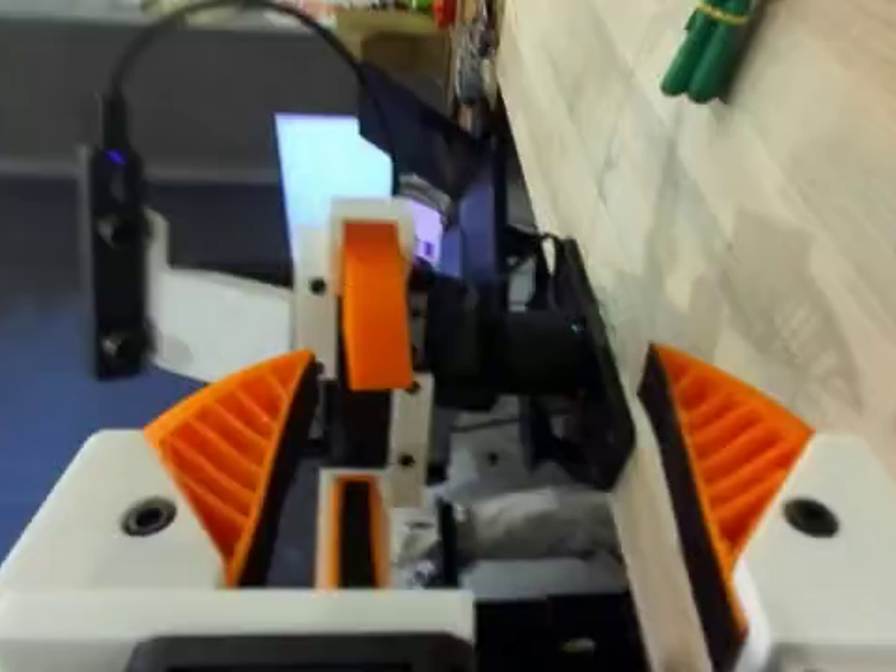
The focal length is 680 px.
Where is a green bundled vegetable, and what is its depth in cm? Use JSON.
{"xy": [695, 77], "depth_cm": 30.9}
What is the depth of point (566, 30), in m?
0.569
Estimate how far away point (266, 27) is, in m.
2.614
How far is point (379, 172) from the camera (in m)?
1.818
